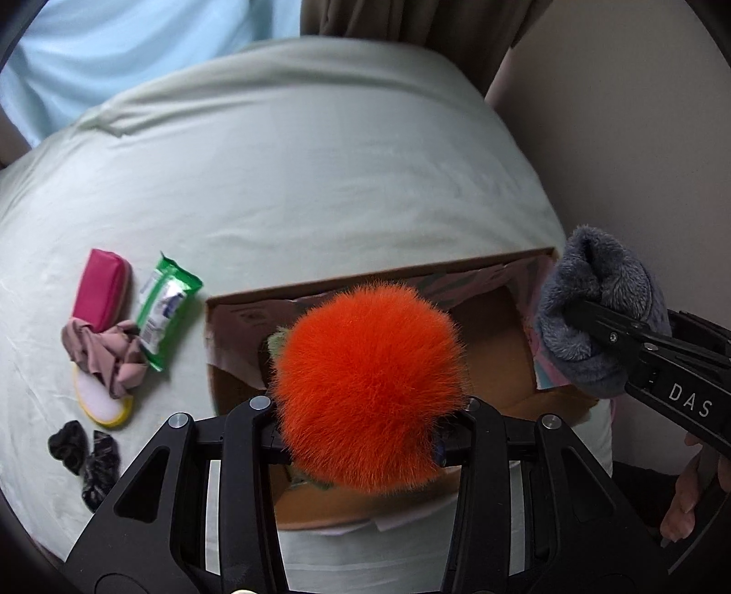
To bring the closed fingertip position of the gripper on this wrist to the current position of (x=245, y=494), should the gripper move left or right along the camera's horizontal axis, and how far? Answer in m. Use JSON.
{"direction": "left", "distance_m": 0.025}

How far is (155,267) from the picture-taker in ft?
0.869

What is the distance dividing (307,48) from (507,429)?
1.938ft

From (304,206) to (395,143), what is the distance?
0.180 metres

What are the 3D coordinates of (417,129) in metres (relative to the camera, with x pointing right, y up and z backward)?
(0.087, 0.246, -0.389)

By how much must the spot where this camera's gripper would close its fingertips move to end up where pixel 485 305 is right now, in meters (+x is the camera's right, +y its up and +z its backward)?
(0.137, 0.013, -0.160)

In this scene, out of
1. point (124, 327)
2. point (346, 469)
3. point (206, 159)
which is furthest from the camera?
point (206, 159)

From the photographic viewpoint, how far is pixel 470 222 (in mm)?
364

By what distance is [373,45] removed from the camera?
1.333ft

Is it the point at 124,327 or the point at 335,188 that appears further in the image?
the point at 335,188

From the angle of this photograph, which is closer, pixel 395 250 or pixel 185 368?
pixel 185 368

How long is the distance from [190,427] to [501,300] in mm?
313

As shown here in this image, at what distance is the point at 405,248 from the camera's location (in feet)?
1.074

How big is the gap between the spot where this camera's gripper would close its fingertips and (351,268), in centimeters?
18.4

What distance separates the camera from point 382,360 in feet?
0.232

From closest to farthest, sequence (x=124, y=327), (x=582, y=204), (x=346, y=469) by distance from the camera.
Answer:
(x=346, y=469) < (x=124, y=327) < (x=582, y=204)

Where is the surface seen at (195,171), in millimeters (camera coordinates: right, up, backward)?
(-238, 163, -324)

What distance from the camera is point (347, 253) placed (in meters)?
0.312

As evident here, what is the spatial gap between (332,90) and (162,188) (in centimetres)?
32.0

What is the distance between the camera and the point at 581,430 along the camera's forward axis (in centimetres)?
25.5

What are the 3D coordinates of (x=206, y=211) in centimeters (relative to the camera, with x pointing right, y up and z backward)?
(-19.4, 9.3, -30.3)

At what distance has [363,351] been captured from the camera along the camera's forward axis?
73 mm

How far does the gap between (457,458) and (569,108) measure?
0.663m

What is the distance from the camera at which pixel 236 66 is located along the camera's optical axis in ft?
1.141

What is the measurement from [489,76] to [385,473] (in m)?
0.790

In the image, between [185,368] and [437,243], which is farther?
[437,243]

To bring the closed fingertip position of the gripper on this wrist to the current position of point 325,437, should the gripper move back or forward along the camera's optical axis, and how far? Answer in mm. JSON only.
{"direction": "back", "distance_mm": 66}
